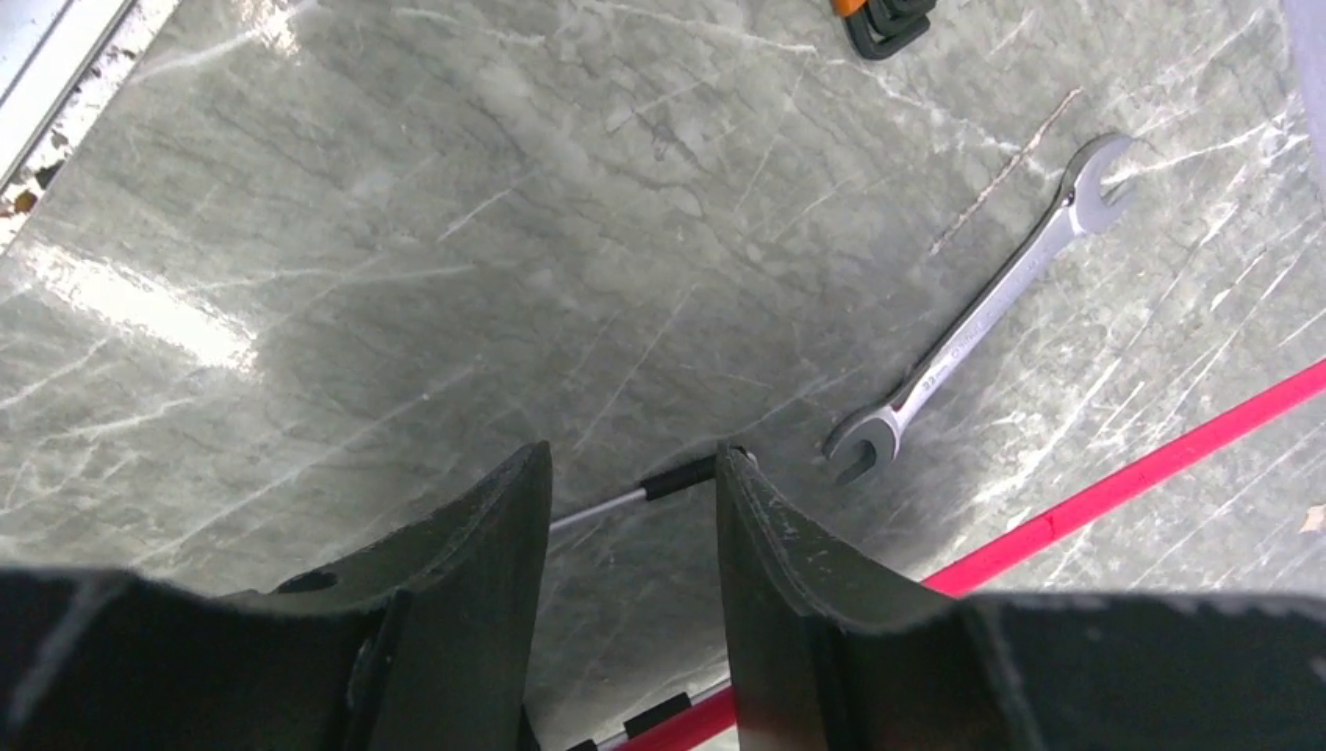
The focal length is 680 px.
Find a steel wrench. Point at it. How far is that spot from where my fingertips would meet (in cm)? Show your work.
Where the fingertips would meet: at (633, 459), depth ≈ 14.9 cm
Steel wrench: at (863, 441), depth ≈ 36.3 cm
Forward = object depth − fingertip depth = 36.3 − 14.9 = 21.4 cm
Right of the fingertips ≈ 11.5 cm
Down from the fingertips ≈ 1.6 cm
Straight-line distance = √(forward² + right² + down²) = √(21.4² + 11.5² + 1.6²) = 24.3 cm
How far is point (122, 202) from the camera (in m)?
0.198
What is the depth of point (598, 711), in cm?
37.4
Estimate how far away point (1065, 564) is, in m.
0.509
